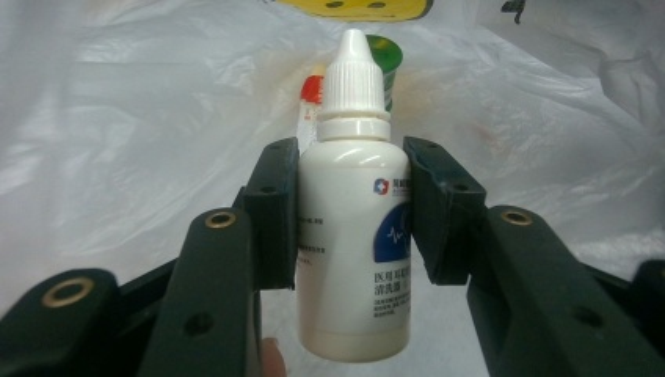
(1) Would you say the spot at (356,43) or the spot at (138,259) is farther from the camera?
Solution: the spot at (138,259)
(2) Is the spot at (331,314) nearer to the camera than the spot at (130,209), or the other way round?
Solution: the spot at (331,314)
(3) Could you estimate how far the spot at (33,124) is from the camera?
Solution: 24.0 centimeters
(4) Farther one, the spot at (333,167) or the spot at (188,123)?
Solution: the spot at (188,123)
